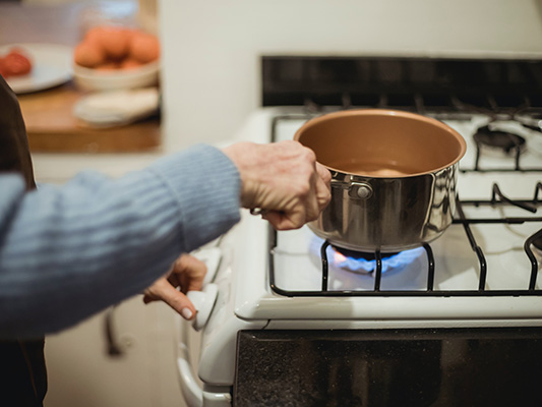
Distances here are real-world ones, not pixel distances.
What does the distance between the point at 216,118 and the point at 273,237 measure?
0.46m

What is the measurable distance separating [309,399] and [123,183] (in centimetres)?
27

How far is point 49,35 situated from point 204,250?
109 centimetres

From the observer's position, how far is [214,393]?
0.71 m

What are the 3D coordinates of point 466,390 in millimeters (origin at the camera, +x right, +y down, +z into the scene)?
(188, 180, 585)

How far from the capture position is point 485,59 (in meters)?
1.08

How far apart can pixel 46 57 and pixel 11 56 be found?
0.47 feet

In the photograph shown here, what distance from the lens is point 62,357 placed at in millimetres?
1316

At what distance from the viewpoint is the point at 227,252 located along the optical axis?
82 centimetres

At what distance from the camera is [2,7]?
5.88 feet

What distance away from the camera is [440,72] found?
3.60ft

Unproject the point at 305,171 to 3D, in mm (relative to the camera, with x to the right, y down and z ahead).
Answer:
(33, -30, 576)

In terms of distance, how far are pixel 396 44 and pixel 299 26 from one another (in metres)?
0.18

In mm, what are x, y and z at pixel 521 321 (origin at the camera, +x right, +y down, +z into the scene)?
(275, 129, 667)

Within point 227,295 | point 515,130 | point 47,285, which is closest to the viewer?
point 47,285

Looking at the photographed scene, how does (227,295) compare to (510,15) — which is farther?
(510,15)

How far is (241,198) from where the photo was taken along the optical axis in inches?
21.6

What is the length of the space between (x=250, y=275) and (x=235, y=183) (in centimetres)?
21

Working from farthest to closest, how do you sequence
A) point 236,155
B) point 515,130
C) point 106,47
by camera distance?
point 106,47, point 515,130, point 236,155

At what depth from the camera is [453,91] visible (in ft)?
3.65

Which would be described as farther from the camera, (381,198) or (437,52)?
(437,52)

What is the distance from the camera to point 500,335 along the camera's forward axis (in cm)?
66

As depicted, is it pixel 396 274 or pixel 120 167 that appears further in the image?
pixel 120 167
